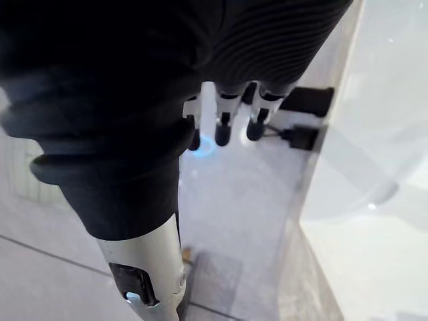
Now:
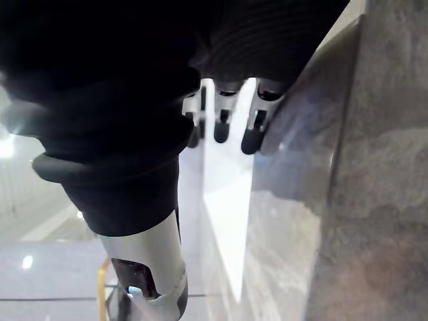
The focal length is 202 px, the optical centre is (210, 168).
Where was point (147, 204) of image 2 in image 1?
on the gripper
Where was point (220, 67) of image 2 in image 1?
on the gripper
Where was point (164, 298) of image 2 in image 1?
on the gripper
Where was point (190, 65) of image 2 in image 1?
on the gripper
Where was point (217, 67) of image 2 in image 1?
on the gripper
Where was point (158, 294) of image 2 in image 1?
on the gripper
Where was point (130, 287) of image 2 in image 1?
on the gripper
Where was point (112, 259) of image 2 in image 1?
on the gripper
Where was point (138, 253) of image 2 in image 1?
on the gripper
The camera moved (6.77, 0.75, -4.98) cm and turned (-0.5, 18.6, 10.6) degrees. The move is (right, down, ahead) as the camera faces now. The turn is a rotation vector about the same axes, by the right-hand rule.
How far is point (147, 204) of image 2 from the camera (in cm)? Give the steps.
In image 1: it moves with the camera, so can't triangulate
Depth by eye: about 6.4 cm
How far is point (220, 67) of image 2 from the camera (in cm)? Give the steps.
In image 1: it moves with the camera, so can't triangulate
Depth by eye: about 6.9 cm
